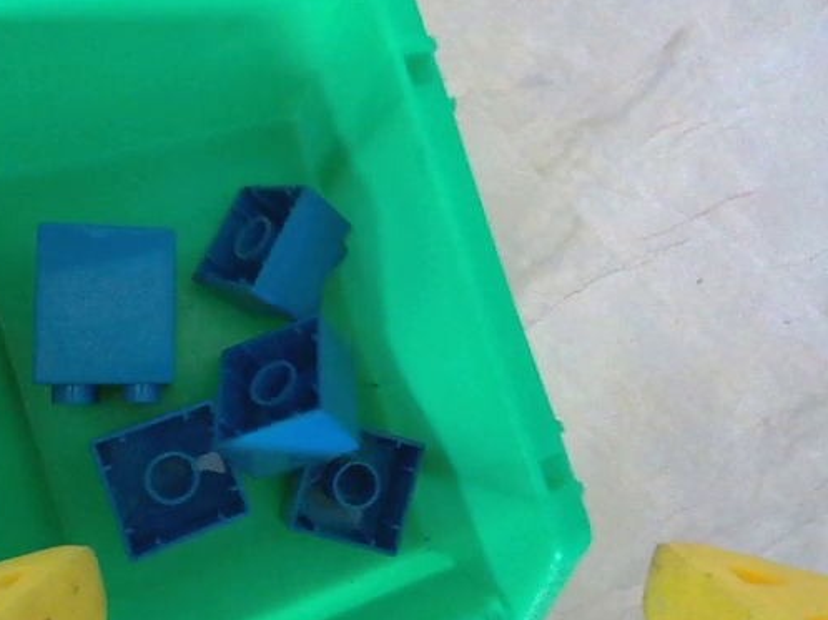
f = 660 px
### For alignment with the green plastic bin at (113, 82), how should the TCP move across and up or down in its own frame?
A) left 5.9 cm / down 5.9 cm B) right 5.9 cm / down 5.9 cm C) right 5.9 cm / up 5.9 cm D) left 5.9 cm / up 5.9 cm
D)

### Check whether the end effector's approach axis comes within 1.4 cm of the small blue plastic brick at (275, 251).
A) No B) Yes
A)

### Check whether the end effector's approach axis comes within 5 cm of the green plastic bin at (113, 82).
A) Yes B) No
B)

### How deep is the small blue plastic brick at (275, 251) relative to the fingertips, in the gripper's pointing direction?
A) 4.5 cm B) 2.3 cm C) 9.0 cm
C)

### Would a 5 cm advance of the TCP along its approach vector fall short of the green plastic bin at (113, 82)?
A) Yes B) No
A)

